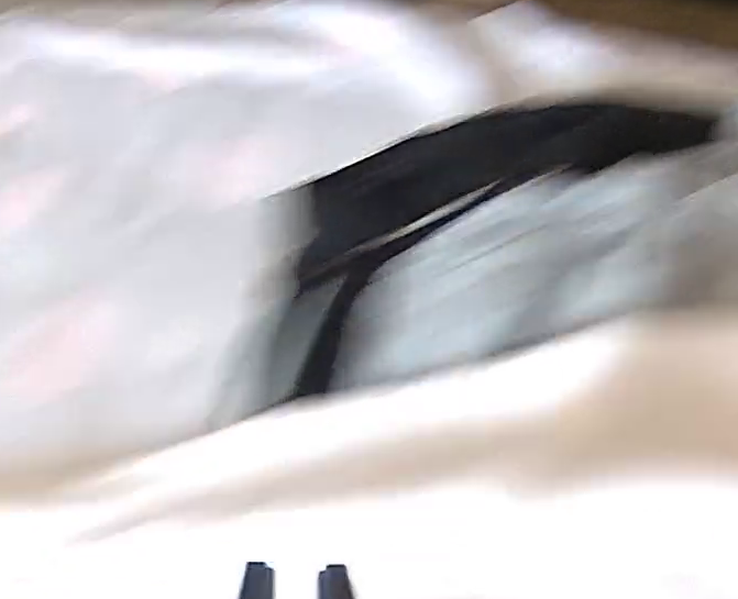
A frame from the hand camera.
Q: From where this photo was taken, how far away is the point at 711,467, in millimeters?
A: 179
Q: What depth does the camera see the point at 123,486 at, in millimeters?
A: 329
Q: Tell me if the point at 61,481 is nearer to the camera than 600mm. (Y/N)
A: Y
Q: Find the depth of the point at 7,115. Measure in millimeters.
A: 716
